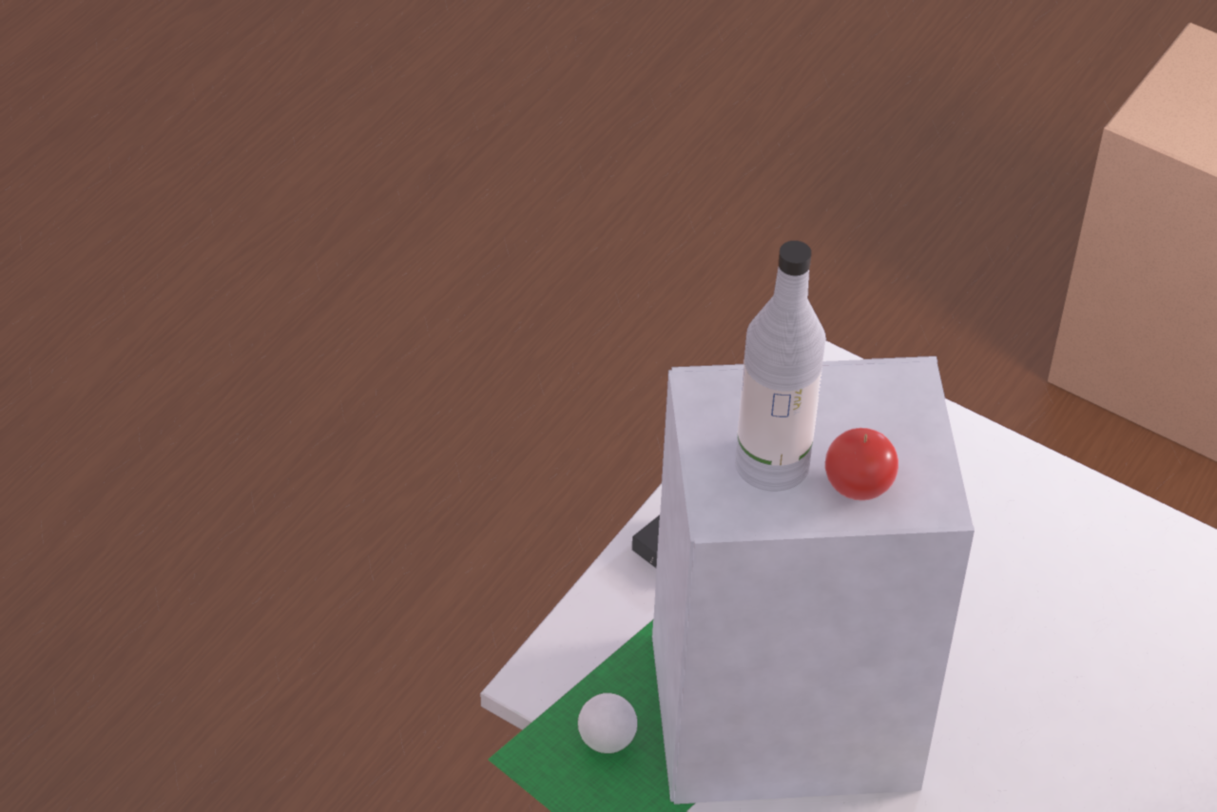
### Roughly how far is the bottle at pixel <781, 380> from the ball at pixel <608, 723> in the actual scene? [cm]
Approx. 59 centimeters.

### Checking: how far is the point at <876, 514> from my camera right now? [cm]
Approx. 259 centimeters.

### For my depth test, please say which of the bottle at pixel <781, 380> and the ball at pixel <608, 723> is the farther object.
The ball.

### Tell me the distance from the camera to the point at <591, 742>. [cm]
Approx. 292 centimeters.

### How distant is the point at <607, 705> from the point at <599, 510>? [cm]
Approx. 140 centimeters.

